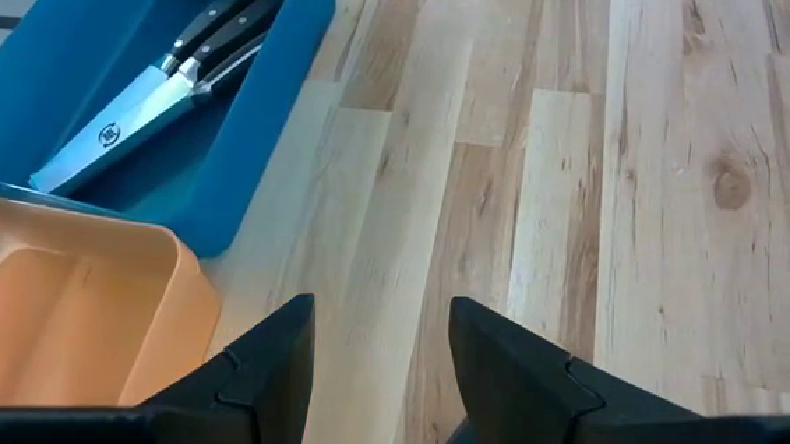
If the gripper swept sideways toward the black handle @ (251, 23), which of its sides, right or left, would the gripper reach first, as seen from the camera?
Right

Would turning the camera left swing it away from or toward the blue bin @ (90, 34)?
Toward

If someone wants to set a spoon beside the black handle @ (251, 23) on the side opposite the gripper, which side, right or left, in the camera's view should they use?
Left

